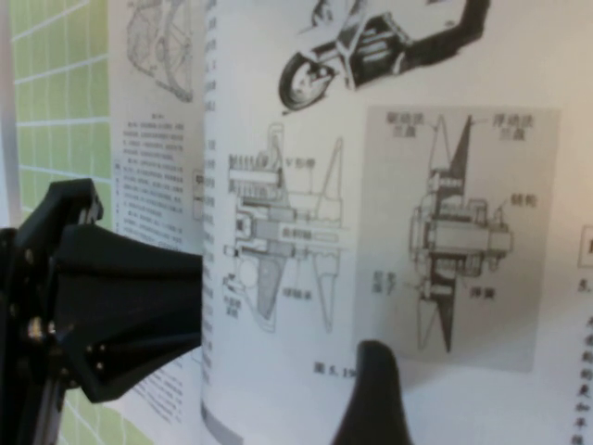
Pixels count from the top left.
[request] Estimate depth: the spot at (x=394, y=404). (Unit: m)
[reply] Roughly 0.091 meters
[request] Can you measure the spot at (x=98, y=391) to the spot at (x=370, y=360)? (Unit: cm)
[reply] Roughly 13.3 centimeters
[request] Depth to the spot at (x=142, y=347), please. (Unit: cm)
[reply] Roughly 21.9 centimeters
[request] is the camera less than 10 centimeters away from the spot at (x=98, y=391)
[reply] No
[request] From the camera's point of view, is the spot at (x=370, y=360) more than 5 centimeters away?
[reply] Yes
